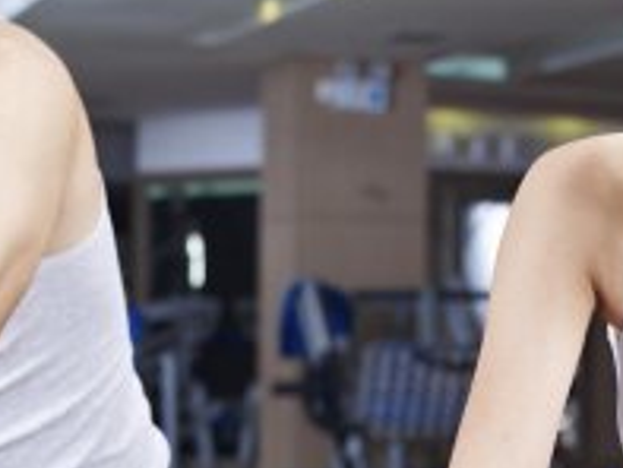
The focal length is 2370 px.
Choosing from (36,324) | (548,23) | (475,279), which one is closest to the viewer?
(36,324)

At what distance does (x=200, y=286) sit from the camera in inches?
685

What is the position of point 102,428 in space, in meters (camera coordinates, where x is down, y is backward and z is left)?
(0.16, -1.92, 0.17)

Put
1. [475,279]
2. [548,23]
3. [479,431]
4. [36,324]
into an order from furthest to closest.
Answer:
[475,279] → [548,23] → [36,324] → [479,431]

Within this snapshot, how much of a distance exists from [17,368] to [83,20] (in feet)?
34.4

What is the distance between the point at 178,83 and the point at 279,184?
2239 millimetres

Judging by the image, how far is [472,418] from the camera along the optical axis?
1.46 metres

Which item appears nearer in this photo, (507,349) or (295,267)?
(507,349)

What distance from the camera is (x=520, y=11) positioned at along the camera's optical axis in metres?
11.5

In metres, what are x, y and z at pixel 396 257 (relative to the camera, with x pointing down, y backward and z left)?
(0.14, -13.88, -0.50)

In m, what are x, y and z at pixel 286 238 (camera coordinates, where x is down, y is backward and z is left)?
(0.03, -13.70, 0.15)

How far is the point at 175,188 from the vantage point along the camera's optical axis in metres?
17.6

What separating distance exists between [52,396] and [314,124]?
1199cm

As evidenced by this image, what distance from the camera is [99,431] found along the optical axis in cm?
191

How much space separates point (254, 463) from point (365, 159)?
6.19 feet

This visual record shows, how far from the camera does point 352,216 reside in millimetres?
13798

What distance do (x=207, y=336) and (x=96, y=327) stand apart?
13497 millimetres

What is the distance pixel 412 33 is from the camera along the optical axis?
1265cm

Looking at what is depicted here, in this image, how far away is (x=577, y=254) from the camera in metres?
1.53

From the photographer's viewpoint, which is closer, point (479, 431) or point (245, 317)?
point (479, 431)

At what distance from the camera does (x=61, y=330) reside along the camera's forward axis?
6.16 feet

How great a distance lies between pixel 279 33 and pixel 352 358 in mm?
1802

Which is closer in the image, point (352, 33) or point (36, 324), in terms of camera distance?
point (36, 324)
